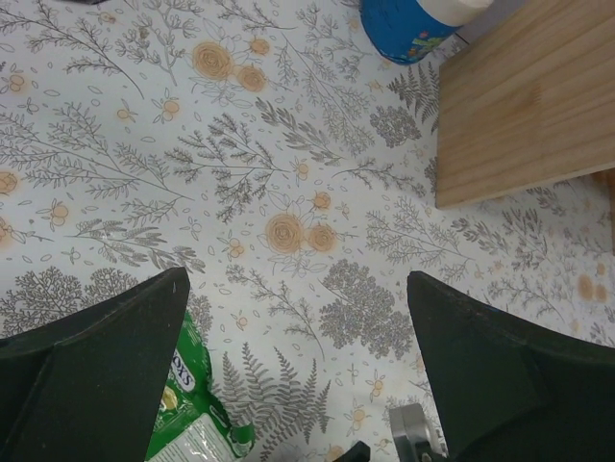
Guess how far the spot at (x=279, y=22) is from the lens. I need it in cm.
40
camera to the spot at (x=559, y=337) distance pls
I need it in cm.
8
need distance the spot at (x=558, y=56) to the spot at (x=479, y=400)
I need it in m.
0.38
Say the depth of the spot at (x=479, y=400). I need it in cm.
9
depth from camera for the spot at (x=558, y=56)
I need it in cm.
35
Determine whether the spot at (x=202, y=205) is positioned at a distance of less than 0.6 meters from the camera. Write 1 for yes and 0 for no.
1
